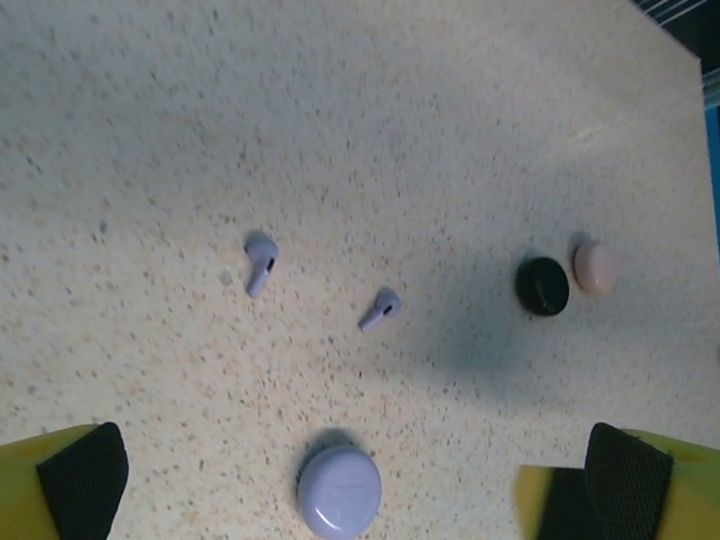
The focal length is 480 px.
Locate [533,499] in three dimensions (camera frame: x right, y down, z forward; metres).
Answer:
(0.073, 0.097, 0.203)

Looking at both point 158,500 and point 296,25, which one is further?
point 296,25

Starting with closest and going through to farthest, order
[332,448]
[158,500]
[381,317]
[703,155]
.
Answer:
[158,500] → [332,448] → [381,317] → [703,155]

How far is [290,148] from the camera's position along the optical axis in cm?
29.1

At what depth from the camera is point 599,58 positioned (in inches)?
20.82

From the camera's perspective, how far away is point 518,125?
0.426 meters

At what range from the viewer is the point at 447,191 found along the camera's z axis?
0.363 metres

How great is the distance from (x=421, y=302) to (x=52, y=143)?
231mm

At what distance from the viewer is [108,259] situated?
22.5cm

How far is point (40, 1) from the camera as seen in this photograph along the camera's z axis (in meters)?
0.225

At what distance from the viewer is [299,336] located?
276 millimetres

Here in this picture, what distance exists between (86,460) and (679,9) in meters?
0.775

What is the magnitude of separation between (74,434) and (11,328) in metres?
0.153

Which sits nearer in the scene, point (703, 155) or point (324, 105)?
point (324, 105)

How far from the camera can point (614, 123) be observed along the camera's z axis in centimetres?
52.5

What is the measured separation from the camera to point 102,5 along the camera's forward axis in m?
0.241

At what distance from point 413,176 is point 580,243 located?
204 mm

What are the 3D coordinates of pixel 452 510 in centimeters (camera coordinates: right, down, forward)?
(6.2, 16.1, 32.0)

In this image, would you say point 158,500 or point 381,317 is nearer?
point 158,500

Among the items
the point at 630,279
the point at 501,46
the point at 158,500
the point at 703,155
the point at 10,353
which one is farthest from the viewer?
the point at 703,155

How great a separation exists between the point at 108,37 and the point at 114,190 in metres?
0.080

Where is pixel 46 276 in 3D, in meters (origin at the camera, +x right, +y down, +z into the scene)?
(-0.140, 0.003, 0.210)

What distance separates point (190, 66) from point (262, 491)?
0.233 m
